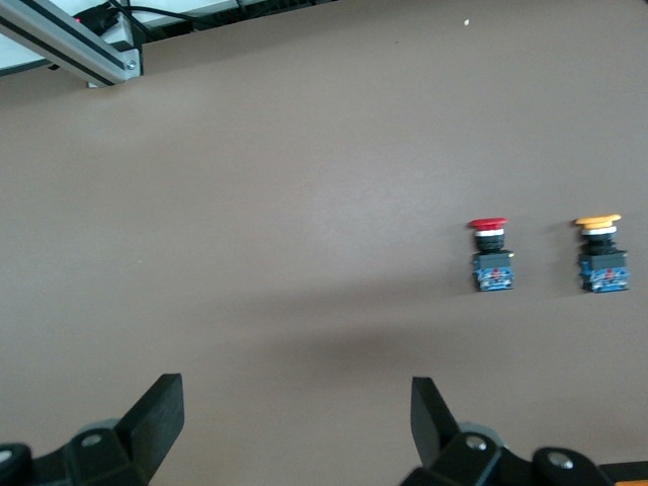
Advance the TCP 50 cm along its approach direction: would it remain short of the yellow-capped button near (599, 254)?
No

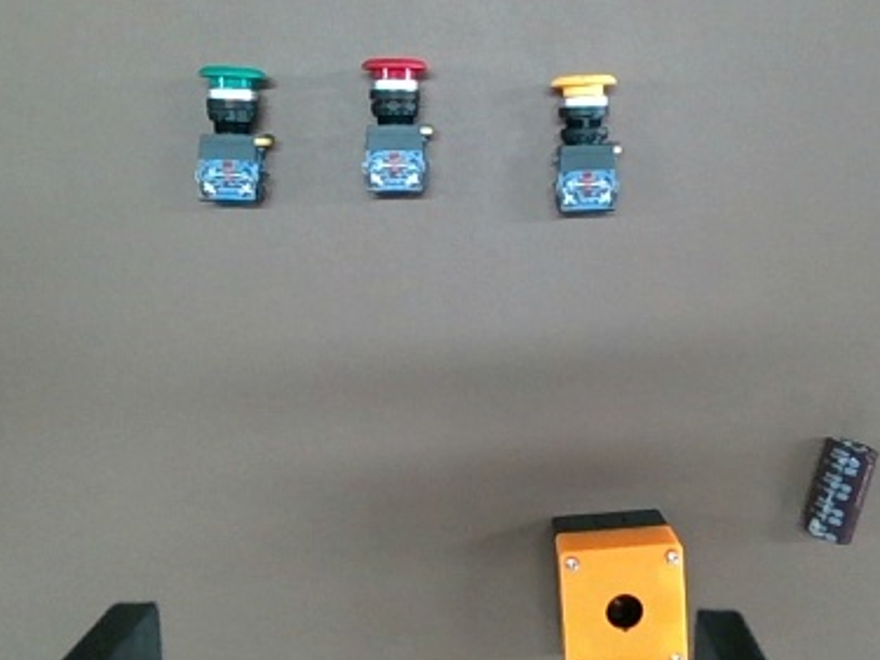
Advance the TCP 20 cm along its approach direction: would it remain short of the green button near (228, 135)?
Yes

